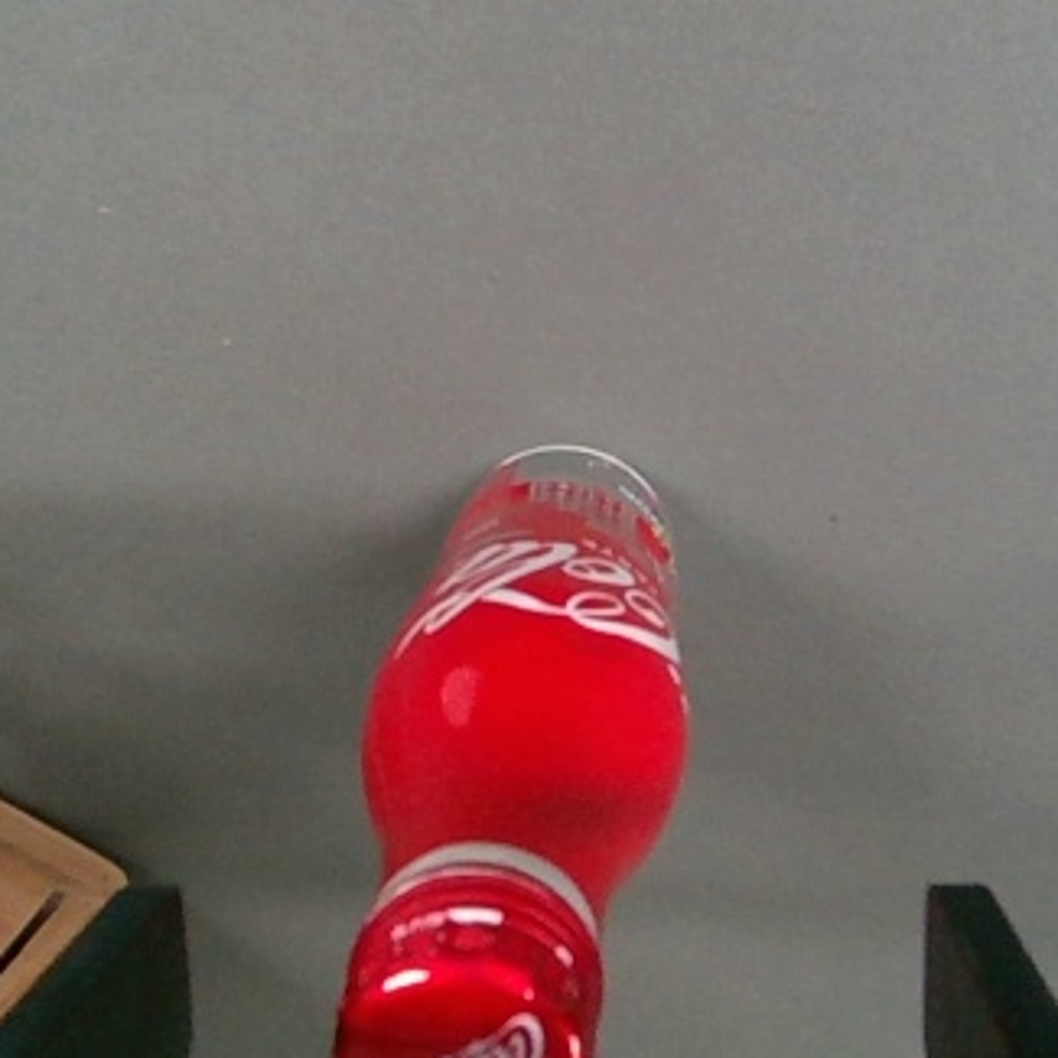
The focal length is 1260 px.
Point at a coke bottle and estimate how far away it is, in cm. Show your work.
Location: (515, 776)
Opposite edges: (361, 764), (647, 853)
Apparent span = √((647 - 361)² + (853 - 764)²) = 300 px
True span ≈ 4.4 cm
Depth = focal length × true span / apparent span = 1260 × 4.4 / 300 = 18.5 cm
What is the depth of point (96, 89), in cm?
28.2
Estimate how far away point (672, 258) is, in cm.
29.1
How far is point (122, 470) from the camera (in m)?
0.302
